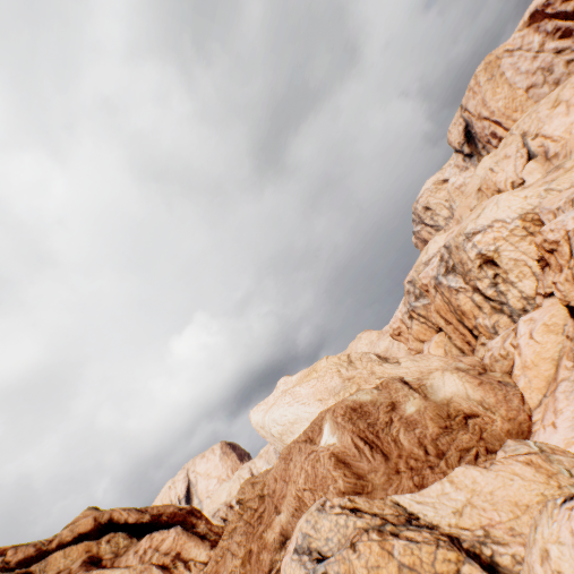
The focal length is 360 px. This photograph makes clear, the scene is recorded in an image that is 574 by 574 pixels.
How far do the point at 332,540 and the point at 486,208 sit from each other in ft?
127

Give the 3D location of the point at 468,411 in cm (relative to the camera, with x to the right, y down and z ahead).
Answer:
(1288, 886, 2481)

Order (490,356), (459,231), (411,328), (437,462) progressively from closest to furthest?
(437,462) < (490,356) < (459,231) < (411,328)

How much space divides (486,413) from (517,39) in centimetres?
8344

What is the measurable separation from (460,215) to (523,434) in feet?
168

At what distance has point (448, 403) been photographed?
1010 inches

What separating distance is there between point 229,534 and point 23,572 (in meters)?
14.1

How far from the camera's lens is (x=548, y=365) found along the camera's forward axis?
26.1 m

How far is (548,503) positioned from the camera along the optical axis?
36.3 feet

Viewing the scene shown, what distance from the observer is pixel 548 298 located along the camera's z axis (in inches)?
1099

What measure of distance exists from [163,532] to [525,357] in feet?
104

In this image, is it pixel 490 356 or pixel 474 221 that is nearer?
pixel 490 356

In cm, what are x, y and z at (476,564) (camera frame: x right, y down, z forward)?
(853, 1249, 1552)

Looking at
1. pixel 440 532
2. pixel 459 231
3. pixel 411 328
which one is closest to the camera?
pixel 440 532

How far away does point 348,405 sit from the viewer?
24.9m

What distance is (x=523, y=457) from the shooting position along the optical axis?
68.2 ft

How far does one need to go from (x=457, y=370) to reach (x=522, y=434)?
20.8 feet

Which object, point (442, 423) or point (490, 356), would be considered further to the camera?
point (490, 356)

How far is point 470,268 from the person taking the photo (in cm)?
4153

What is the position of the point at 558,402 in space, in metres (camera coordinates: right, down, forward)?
(18.41, 7.85, 23.44)

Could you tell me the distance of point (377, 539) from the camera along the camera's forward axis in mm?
17040

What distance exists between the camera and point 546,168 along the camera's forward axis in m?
47.8

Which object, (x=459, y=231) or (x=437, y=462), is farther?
(x=459, y=231)
